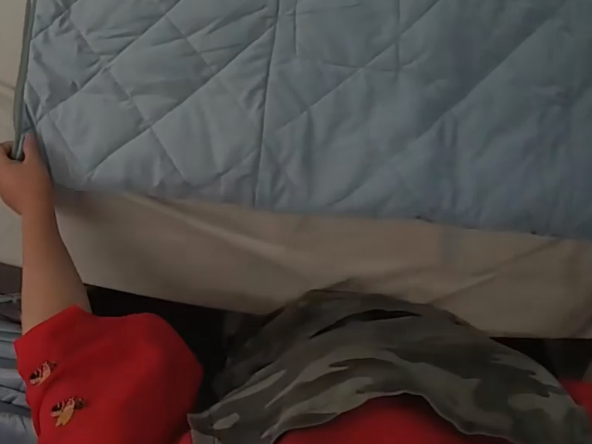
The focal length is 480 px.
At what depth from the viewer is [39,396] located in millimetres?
321

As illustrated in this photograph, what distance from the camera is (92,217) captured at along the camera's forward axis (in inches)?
24.18

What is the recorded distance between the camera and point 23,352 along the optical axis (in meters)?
0.366

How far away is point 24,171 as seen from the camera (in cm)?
50.1

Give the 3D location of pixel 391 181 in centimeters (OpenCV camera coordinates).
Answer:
(10.9, -4.3, 53.3)

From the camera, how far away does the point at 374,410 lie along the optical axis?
22.6 cm

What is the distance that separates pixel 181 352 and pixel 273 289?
0.735 ft

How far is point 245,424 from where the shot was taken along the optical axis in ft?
0.854

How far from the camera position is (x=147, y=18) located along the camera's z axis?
21.24 inches

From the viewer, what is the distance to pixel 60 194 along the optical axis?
627mm

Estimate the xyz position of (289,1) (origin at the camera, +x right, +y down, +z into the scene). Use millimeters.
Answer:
(3, -260, 528)

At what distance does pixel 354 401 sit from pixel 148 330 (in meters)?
0.218

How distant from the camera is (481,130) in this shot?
51.6 centimetres

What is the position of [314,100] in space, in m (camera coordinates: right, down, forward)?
(0.024, -0.137, 0.534)
